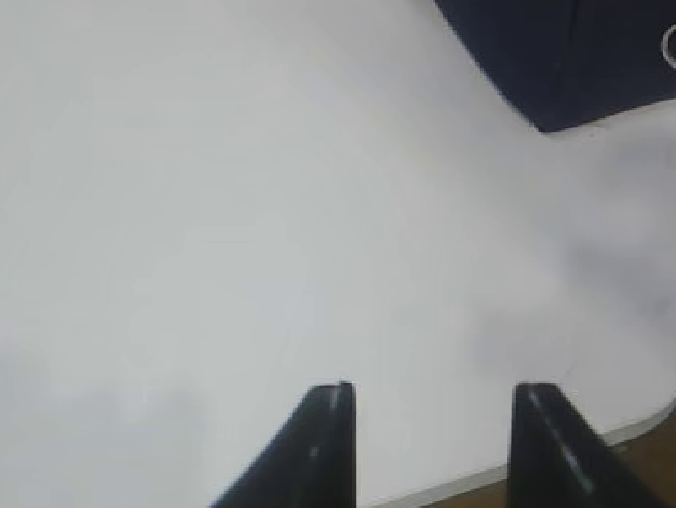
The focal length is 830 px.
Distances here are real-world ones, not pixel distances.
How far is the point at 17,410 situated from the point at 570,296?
0.805ft

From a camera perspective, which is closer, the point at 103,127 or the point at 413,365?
the point at 413,365

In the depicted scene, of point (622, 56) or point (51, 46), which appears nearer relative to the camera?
point (622, 56)

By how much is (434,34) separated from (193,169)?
16.3cm

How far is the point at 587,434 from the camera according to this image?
9.8cm

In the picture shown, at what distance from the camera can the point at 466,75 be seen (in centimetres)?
46.3

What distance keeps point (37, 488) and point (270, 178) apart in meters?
0.18

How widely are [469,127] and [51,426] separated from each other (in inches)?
9.72

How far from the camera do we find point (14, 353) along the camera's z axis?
15.31 inches

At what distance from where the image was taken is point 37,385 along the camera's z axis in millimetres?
378

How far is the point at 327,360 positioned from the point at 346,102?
16.0cm

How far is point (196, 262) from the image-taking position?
40.7 centimetres

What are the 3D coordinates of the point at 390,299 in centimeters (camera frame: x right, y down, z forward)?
(2.4, 2.1, 38.2)

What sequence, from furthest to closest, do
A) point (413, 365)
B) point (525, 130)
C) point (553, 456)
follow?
point (525, 130)
point (413, 365)
point (553, 456)

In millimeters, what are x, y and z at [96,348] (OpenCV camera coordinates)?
(-106, 42, 385)

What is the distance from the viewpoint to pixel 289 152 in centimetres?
44.3

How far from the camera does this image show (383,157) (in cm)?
43.4

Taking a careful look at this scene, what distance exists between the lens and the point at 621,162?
16.31 inches

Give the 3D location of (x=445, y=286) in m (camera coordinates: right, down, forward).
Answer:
(0.050, 0.015, 0.384)

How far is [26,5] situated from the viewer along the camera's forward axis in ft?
1.76

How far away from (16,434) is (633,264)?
280mm

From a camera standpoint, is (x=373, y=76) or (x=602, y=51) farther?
(x=373, y=76)

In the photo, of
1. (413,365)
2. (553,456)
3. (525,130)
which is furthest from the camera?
(525,130)
